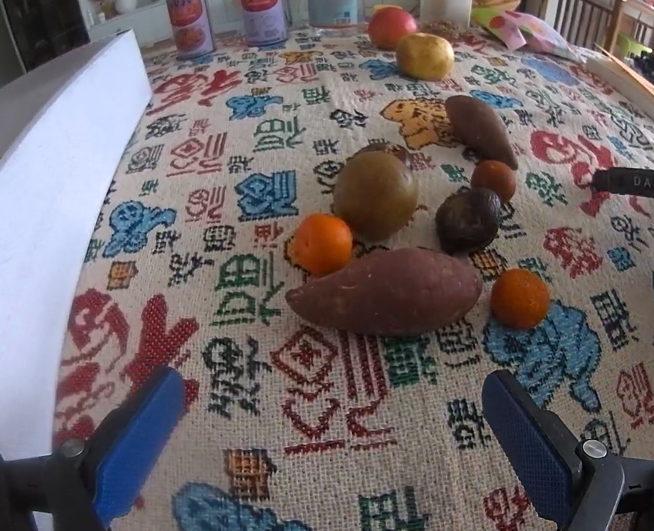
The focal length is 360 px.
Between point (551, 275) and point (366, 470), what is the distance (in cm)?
15.7

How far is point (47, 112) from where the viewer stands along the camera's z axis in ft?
0.565

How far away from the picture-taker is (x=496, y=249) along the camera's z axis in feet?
0.677

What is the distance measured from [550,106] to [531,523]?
0.415m

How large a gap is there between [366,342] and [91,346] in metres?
0.160

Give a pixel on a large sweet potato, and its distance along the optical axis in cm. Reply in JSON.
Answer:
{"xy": [386, 291], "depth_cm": 15.4}

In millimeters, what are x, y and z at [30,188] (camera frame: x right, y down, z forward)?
(-179, -47, 158)

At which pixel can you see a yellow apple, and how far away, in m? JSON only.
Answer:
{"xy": [424, 53], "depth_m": 0.330}

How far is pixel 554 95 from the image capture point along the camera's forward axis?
0.354m

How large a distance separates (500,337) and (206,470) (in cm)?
15.8

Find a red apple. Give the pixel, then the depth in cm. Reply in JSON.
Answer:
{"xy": [392, 27], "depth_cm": 39.2}

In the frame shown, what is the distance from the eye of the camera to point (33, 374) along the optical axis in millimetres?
141

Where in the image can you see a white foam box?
(15, 208)

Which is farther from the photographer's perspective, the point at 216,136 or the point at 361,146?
the point at 216,136

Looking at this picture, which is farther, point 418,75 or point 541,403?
point 418,75

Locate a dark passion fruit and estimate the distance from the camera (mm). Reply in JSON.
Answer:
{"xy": [468, 219], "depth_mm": 189}

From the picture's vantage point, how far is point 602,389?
0.468ft

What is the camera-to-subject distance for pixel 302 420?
15.2 centimetres

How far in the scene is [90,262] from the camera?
0.716ft

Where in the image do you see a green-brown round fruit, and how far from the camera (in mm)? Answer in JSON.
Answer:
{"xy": [375, 191], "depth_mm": 188}

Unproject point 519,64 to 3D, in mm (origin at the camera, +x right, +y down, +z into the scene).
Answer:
(285, -301, 419)

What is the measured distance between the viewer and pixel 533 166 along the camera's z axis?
259mm

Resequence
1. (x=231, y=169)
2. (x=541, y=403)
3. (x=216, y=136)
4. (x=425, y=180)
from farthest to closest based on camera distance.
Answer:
(x=216, y=136), (x=231, y=169), (x=425, y=180), (x=541, y=403)
